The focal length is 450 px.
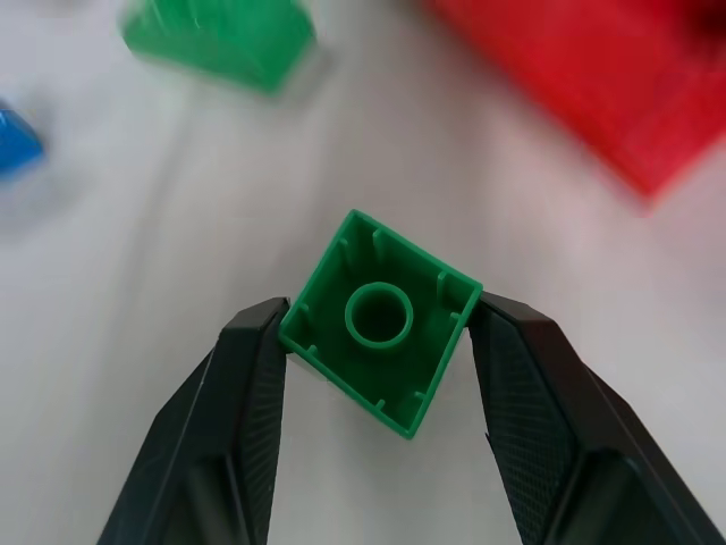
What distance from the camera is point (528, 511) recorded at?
7.0cm

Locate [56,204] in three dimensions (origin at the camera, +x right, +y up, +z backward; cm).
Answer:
(-10.6, 2.3, -15.8)

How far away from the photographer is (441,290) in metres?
0.091

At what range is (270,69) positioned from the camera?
15.1cm

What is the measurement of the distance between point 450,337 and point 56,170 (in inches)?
6.22

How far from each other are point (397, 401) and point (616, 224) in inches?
3.60

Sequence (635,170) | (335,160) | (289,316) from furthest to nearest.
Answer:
(335,160), (635,170), (289,316)

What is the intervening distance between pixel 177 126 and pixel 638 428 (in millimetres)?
166

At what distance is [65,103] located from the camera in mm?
175

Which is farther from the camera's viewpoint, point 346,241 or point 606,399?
point 346,241

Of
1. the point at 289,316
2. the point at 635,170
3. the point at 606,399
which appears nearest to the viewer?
the point at 606,399

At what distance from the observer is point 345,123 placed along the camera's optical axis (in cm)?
15.7

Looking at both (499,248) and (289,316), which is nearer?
(289,316)

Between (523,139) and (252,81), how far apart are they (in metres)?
0.095

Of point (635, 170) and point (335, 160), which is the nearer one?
point (635, 170)

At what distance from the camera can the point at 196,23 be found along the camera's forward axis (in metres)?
0.143

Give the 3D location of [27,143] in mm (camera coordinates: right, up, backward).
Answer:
(-114, 44, -154)

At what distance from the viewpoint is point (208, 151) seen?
15.9cm

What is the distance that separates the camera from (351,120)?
15.7 cm

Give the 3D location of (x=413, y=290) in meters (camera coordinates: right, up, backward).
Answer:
(0.012, -0.004, -0.098)

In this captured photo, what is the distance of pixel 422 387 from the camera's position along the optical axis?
8.7cm

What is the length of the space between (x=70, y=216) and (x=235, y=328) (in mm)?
112
